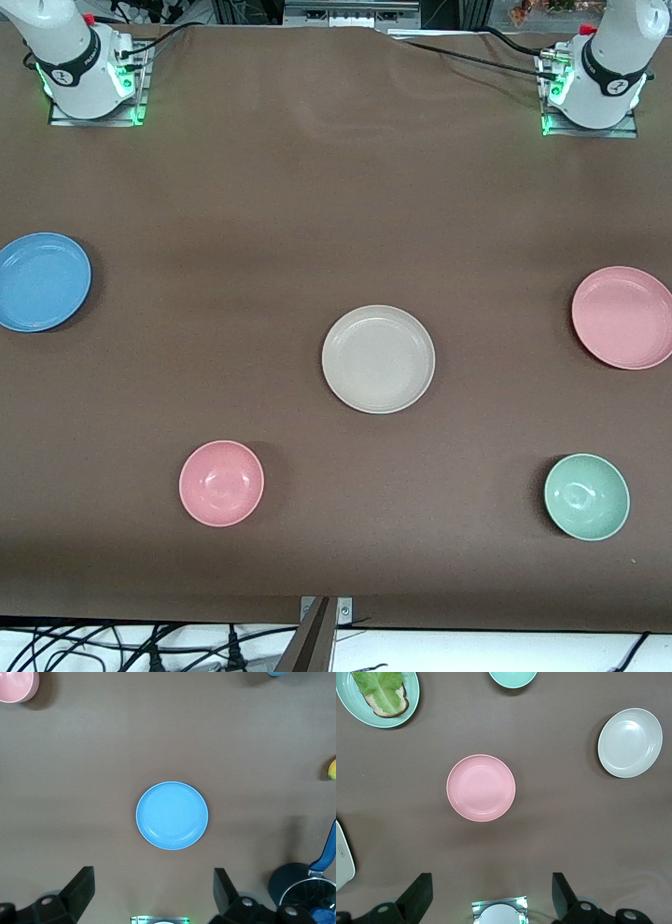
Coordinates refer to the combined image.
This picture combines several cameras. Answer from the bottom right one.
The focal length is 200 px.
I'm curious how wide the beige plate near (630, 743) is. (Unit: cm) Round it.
roughly 20 centimeters

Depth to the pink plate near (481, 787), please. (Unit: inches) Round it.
The pink plate near (481, 787) sits about 24 inches away.

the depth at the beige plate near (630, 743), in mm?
603 millimeters, roughly.

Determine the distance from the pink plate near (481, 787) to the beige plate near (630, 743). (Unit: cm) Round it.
Estimated: 47 centimeters.

